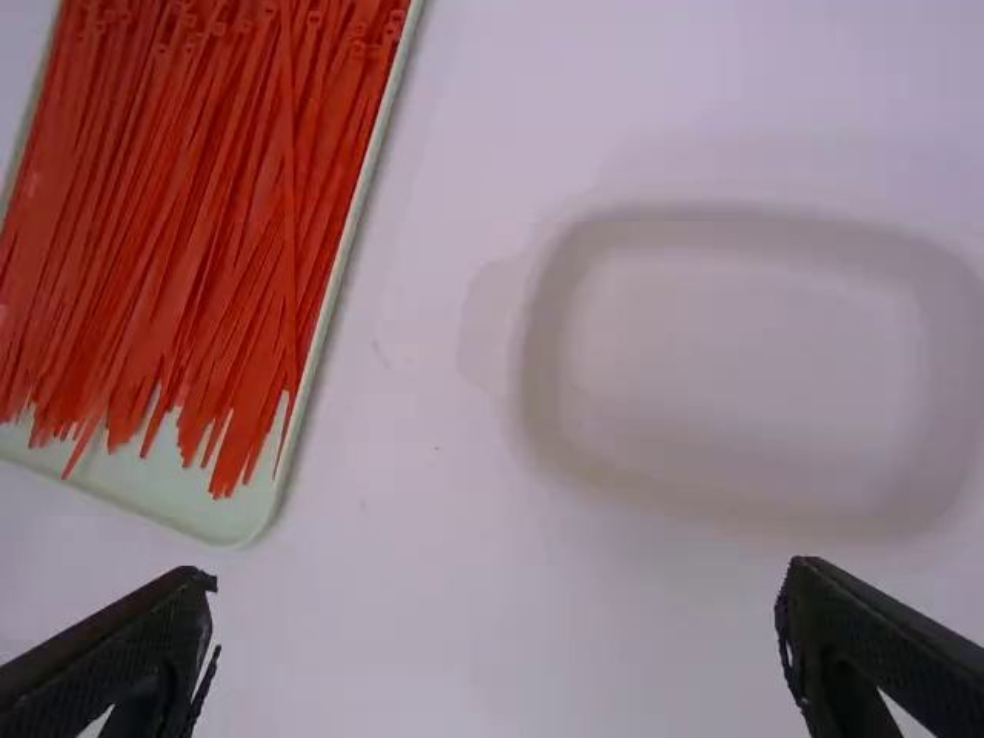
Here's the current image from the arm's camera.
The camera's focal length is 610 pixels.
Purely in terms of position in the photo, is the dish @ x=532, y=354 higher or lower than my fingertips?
higher

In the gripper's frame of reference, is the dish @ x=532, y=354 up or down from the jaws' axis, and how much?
0.041 m down

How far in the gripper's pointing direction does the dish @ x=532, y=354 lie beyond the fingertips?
roughly 0.189 m

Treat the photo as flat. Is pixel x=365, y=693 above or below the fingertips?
below

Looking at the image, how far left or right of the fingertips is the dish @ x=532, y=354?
0.017 m to the right

